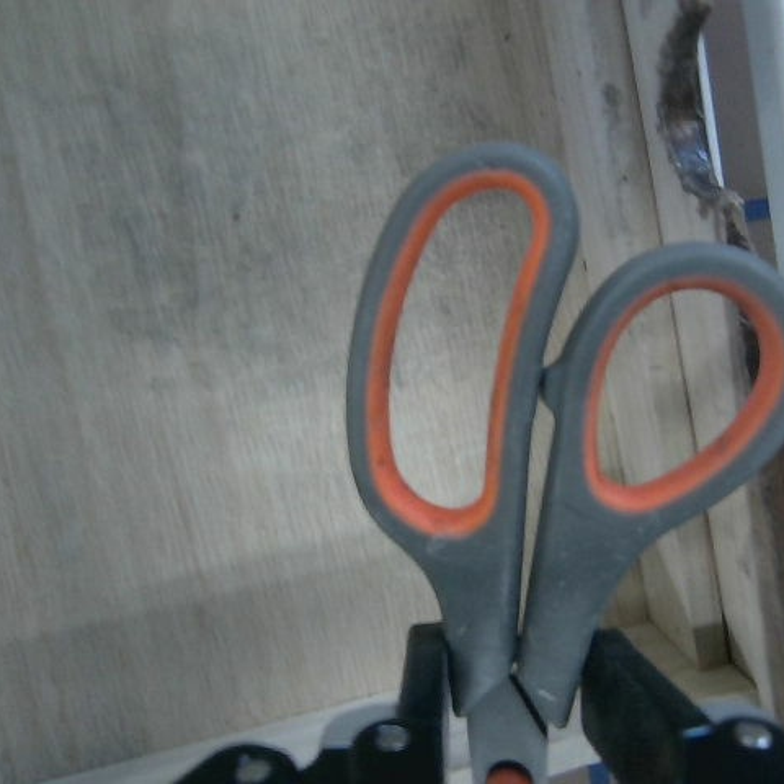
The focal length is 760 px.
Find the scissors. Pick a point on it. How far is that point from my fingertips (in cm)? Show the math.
Where the fingertips would meet: pixel (520, 667), depth ≈ 16.0 cm
Scissors: pixel (513, 670), depth ≈ 15.0 cm
Ahead = object depth − fingertip depth = 15.0 − 16.0 = -1.0 cm
Right of the fingertips ≈ -0.2 cm
Down from the fingertips ≈ -0.3 cm
Distance = √(ahead² + right² + down²) = √((-1.0)² + (-0.2)² + (-0.3)²) = 1.1 cm
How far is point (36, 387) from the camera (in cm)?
21.7
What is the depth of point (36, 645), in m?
0.23
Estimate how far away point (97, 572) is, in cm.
22.6
